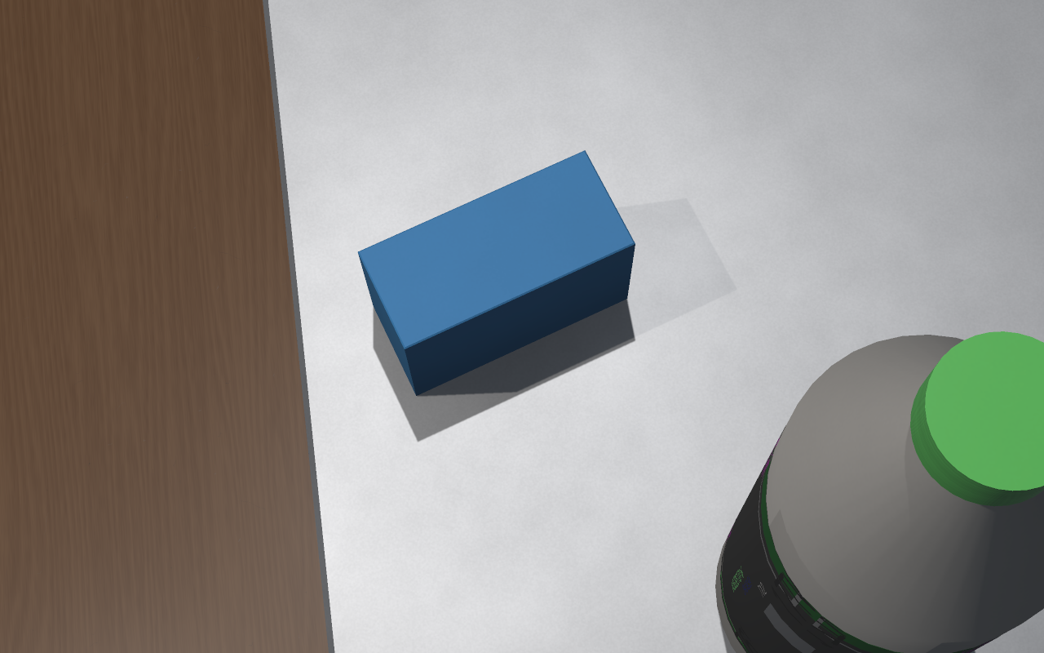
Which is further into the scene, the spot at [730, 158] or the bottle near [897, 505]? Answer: the spot at [730, 158]
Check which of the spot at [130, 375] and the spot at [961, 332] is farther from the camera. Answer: the spot at [130, 375]
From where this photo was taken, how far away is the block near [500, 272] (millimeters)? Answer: 476 mm
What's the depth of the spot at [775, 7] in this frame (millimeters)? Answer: 555 mm
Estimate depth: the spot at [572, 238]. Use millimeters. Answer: 479 mm
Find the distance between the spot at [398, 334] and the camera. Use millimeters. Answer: 471 mm
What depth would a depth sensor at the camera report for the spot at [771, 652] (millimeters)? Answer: 446 mm
